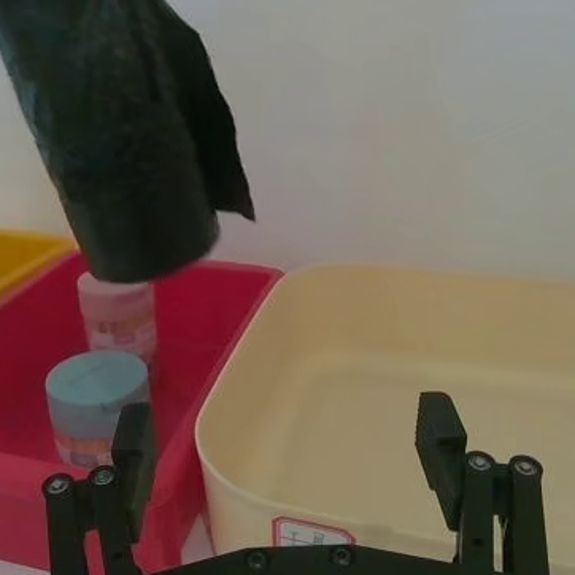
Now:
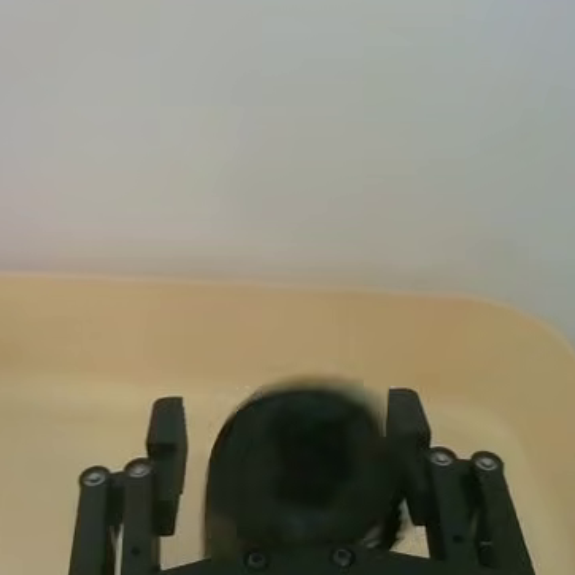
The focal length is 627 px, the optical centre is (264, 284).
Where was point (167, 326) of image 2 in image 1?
[491, 316]
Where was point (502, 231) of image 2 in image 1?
out of view
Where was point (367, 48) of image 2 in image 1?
out of view
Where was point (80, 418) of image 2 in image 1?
[415, 385]
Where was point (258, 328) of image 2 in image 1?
[566, 322]
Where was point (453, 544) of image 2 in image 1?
on the gripper
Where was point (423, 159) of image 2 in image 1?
out of view
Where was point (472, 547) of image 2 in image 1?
on the gripper
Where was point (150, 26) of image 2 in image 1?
[495, 95]
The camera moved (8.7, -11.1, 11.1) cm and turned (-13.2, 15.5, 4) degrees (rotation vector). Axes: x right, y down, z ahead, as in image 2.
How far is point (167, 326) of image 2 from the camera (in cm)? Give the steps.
Same point in image 1: (491, 316)
Lens distortion: small
Without the rotation = (491, 316) rotated by (13.2, -15.5, -4) degrees = (311, 162)
Shift in y = 162 - 326 = -164 px
Pixels from centre = 162 - 284 = -122 px
Depth = (focal length * move down - pixels from centre * move ahead) / shift = (627 * (-11.1) - (-122) * 11.1) / (-164) = (-6959.7 - (-1354.2)) / (-164) = -5605.5 / (-164) = 34.2 cm
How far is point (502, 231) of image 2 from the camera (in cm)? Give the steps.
Same point in image 1: out of view, so can't triangulate
Depth by eye ~ 35.8 cm
